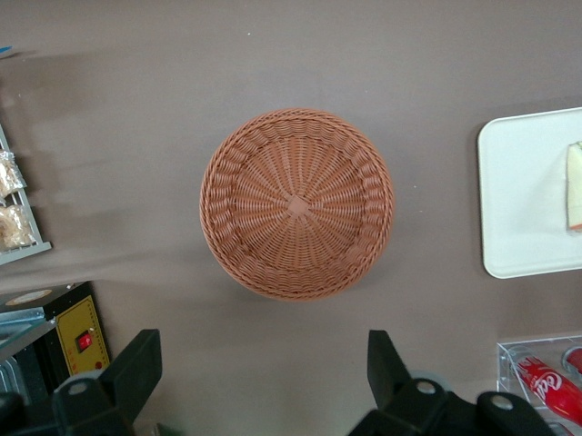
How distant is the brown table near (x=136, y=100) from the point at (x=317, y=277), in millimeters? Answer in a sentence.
The 3D distance between the point at (x=317, y=277) and the brown table near (x=136, y=100) comes to 408 mm.
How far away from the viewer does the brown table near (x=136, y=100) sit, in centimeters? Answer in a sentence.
Looking through the camera, the brown table near (x=136, y=100) is about 56.3 cm away.
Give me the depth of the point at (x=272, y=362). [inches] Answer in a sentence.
The distance between the lens and the point at (x=272, y=362) is 25.1 in.
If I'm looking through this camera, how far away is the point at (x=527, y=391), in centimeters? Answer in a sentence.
The point at (x=527, y=391) appears at a camera distance of 55.9 cm.
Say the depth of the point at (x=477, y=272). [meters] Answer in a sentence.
The point at (x=477, y=272) appears at a camera distance of 0.604 m.
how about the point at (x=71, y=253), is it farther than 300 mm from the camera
yes
